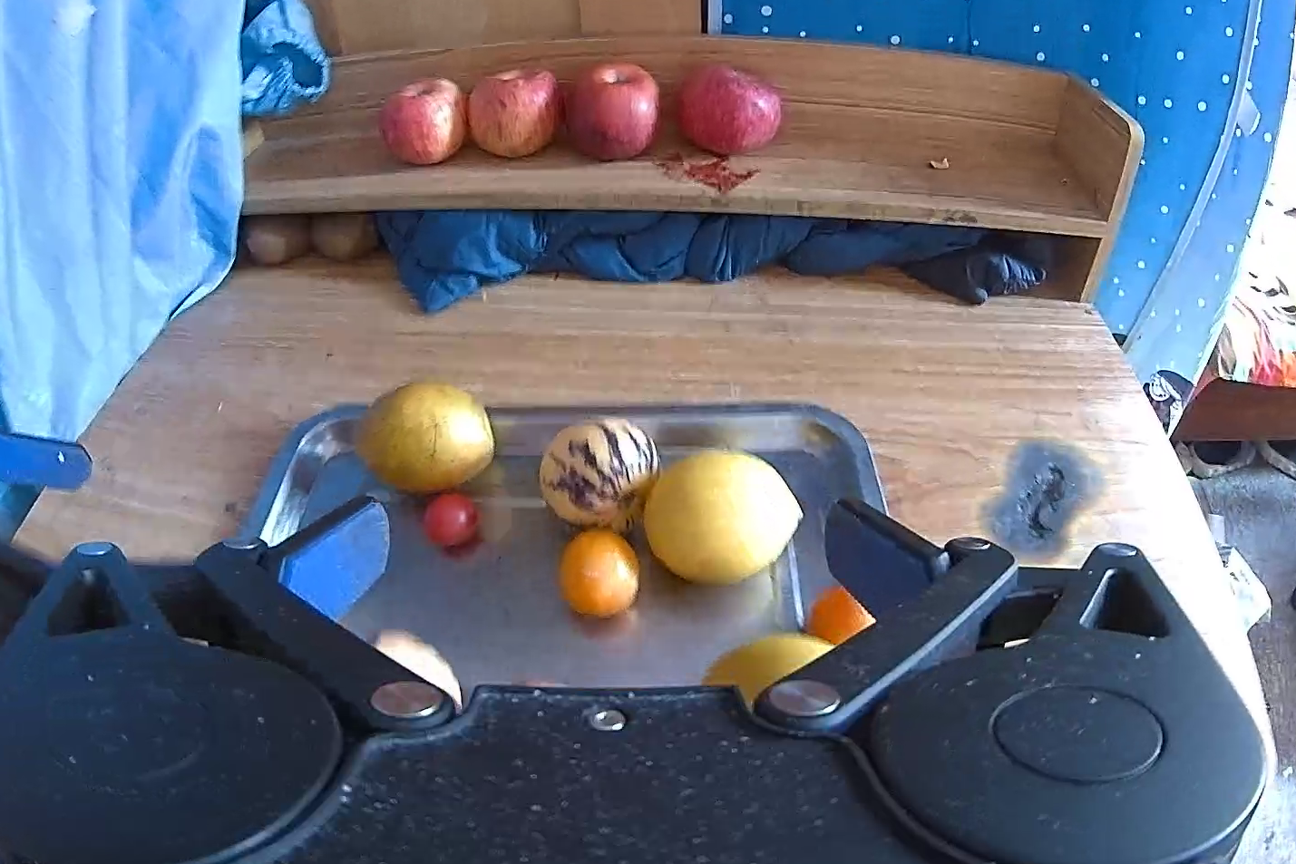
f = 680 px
In a left-right mirrored copy of this photo, which side shows the steel tray near [849, 455], left or right?

left

From the camera's view, to catch the cherry tomato near [452, 519] before it topples sideways into the lemon, put the support on its right or left side?

right

Reading across the image the way English is read, which one comes earlier, the cherry tomato near [452, 519] or the lemon?

the cherry tomato

With a single light equally far from each, which of the lemon or the cherry tomato near [452, 519] would shade a tinier patch of the surface behind it?

the cherry tomato

If a report wrongly lists one of the cherry tomato near [452, 519] or the lemon as the larger, which one does it list?

the cherry tomato

